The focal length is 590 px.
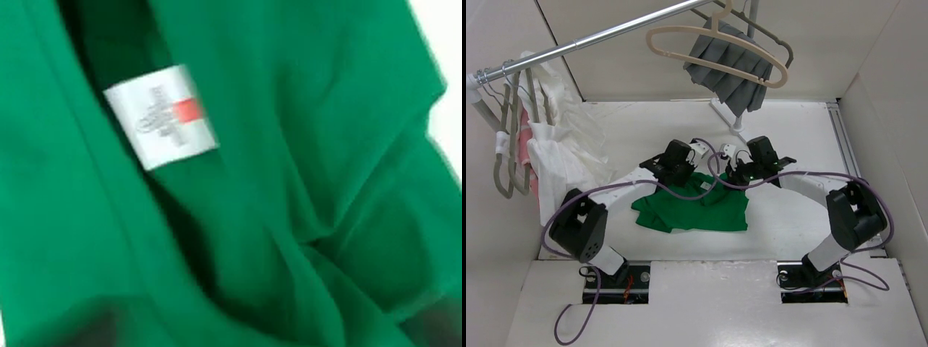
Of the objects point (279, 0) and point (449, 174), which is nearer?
point (449, 174)

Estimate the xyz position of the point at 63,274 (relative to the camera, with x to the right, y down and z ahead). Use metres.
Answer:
(-0.071, 0.044, 0.256)

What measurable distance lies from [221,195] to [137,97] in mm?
48

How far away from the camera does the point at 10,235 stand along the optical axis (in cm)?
26.8

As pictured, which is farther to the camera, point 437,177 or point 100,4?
point 100,4

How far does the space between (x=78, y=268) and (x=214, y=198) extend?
7.3 cm

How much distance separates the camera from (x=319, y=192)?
8.74 inches

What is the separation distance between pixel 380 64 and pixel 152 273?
0.383 ft

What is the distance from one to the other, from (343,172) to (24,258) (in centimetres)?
14.5

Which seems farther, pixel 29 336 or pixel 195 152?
pixel 29 336

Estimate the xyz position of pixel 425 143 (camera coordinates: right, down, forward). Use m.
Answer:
(0.072, -0.011, 0.213)

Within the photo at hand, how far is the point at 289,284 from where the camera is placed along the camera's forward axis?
0.211 meters

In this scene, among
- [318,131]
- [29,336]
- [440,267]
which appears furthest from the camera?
[29,336]

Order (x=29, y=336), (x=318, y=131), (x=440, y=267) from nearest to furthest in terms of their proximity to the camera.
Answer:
(x=440, y=267) → (x=318, y=131) → (x=29, y=336)

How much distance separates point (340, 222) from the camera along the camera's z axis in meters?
0.219

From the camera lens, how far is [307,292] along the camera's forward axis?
0.209 metres

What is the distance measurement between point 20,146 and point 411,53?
6.60 inches

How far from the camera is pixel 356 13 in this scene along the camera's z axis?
0.757 feet

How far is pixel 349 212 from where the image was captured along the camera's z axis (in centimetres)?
21.8

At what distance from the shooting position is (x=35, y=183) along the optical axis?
0.263m

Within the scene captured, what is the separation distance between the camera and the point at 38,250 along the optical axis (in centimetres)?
26.2

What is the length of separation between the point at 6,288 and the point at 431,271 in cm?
18.4

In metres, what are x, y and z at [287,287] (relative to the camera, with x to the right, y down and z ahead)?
(0.020, 0.041, 0.211)
